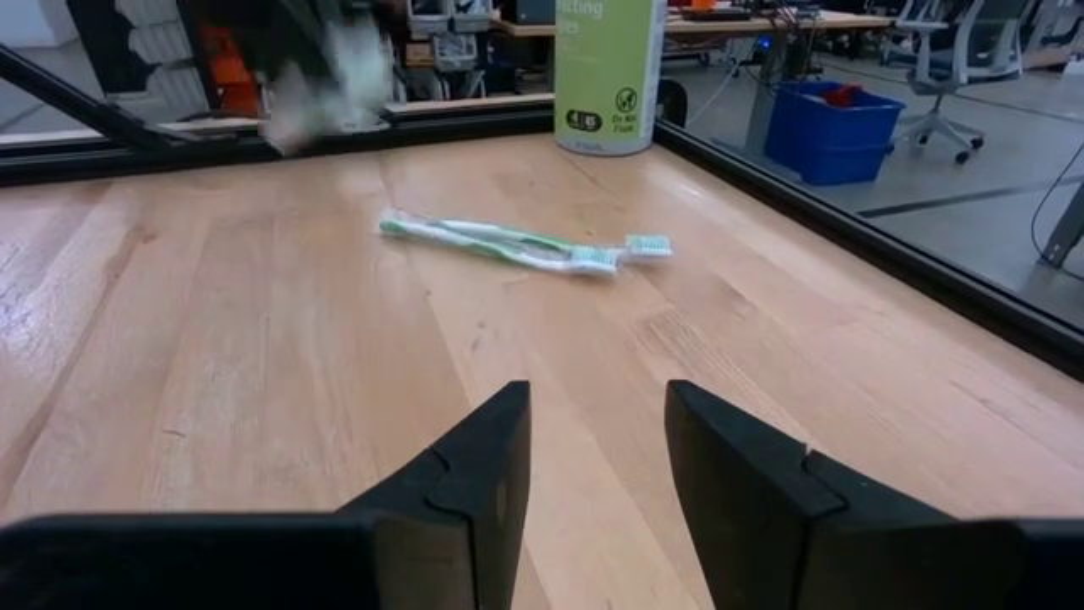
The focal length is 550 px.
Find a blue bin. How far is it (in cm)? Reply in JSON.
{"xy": [830, 143], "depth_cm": 250.2}
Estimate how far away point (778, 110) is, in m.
2.715
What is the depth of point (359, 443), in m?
0.244
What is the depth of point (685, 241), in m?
0.411
